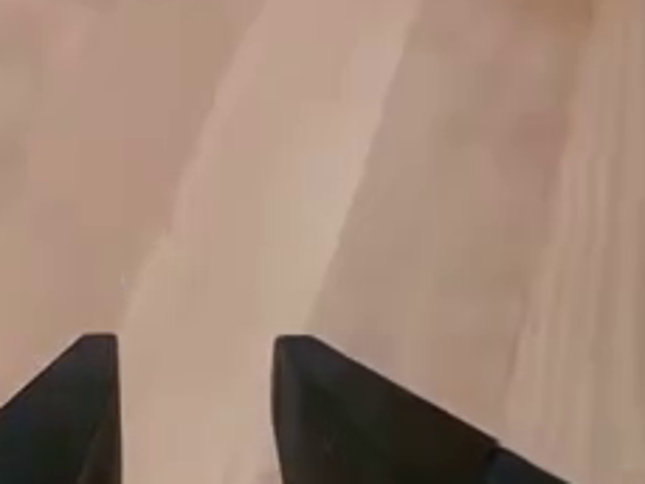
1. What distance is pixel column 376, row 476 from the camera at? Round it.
8 centimeters, roughly.
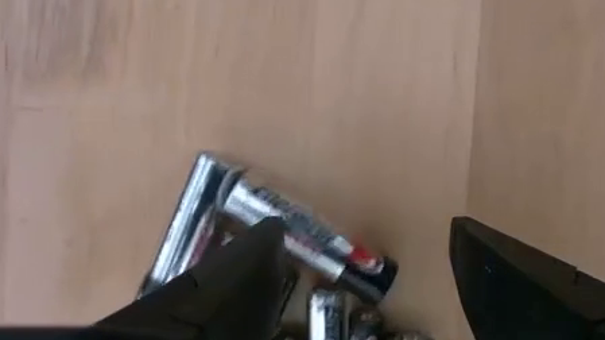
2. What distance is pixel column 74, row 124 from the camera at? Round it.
14 centimeters, roughly.
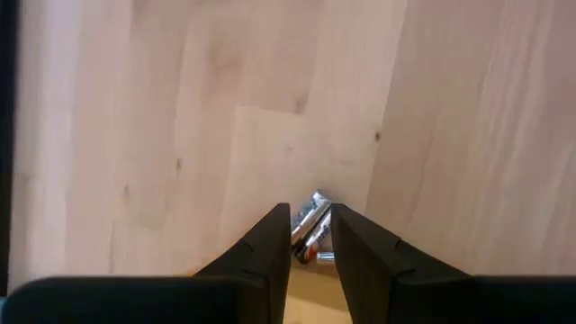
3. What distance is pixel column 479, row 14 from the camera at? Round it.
16 centimeters, roughly.
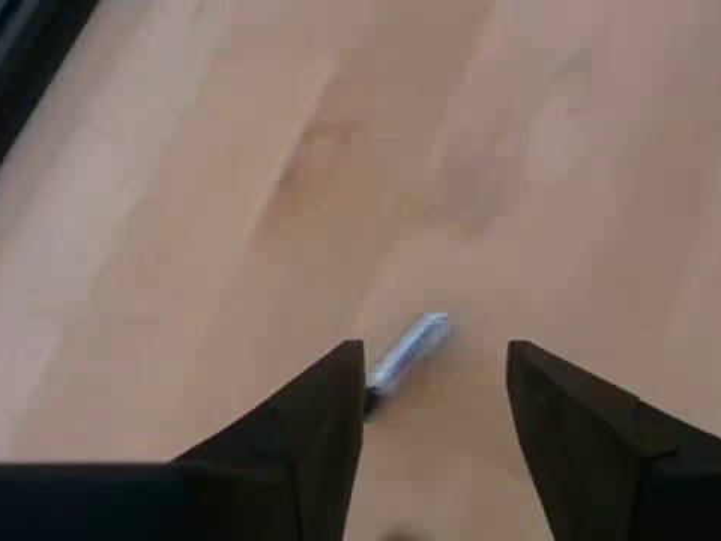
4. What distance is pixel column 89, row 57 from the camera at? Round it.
22 centimeters, roughly.
